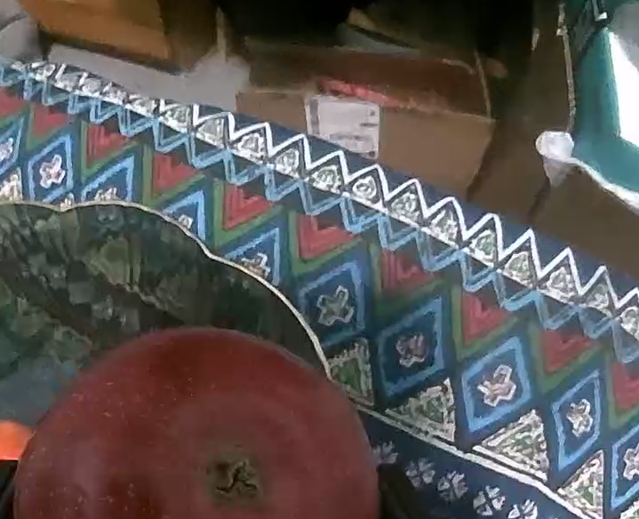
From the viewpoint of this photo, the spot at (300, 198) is 22.5 cm away.
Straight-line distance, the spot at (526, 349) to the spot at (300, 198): 10.8 cm.
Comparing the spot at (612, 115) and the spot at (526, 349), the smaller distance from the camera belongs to the spot at (526, 349).
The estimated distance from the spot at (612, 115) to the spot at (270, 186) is 22.6 cm.
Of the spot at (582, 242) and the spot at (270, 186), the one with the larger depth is the spot at (582, 242).
